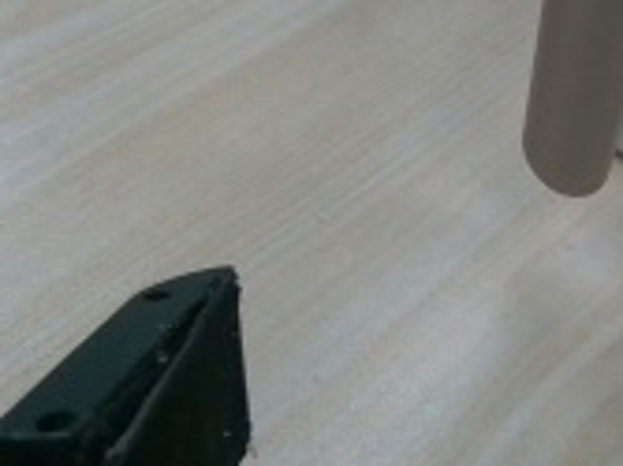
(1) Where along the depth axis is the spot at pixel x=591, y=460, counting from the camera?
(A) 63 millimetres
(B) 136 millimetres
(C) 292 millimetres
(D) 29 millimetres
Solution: B
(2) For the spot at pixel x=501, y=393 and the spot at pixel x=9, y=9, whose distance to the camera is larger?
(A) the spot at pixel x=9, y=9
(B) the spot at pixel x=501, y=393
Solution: A
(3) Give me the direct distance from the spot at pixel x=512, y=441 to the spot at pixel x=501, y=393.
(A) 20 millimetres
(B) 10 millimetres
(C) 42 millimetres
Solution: B
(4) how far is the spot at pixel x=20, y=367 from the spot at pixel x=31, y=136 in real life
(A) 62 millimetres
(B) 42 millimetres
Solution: A
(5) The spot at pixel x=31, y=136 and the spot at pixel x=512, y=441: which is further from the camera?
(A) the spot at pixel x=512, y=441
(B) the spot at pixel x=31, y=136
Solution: B
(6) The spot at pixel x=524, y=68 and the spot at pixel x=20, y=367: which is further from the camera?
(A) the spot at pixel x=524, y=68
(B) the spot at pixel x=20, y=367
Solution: A
